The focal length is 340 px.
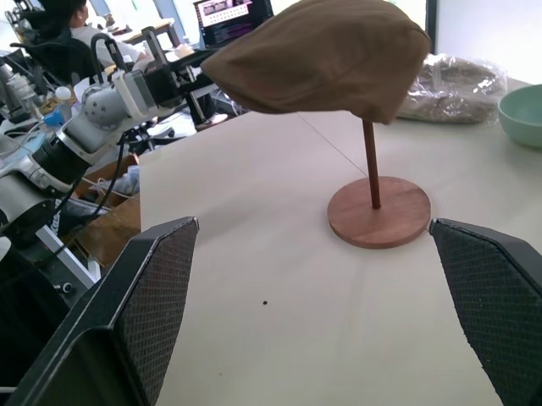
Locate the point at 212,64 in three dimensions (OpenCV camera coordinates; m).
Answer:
(-0.053, -0.135, 0.324)

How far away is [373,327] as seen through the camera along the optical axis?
0.352 m

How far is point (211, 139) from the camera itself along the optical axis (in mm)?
803

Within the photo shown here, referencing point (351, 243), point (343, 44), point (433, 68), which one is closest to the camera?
point (343, 44)

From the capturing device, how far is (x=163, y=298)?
2.94 inches

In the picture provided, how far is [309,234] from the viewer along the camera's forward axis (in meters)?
0.477

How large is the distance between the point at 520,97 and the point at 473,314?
621 millimetres

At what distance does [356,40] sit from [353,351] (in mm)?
302

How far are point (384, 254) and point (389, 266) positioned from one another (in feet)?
0.067

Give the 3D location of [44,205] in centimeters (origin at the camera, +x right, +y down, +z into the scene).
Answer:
(-27.8, 0.3, 41.3)

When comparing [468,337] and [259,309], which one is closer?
[468,337]

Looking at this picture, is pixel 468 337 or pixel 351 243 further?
pixel 351 243

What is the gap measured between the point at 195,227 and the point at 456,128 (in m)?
0.610

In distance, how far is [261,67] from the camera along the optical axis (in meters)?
0.319

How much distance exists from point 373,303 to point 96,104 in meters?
0.392

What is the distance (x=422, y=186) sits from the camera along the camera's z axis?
0.497 metres

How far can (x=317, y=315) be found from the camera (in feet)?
1.244

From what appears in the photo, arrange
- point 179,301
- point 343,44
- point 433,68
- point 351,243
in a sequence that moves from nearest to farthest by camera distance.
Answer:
point 179,301 → point 343,44 → point 351,243 → point 433,68

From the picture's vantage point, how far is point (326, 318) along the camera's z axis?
1.226 feet

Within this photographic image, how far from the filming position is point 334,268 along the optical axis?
423 mm

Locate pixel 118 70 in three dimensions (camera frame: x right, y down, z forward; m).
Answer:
(-0.172, -0.154, 0.386)

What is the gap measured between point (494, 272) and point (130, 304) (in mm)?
77
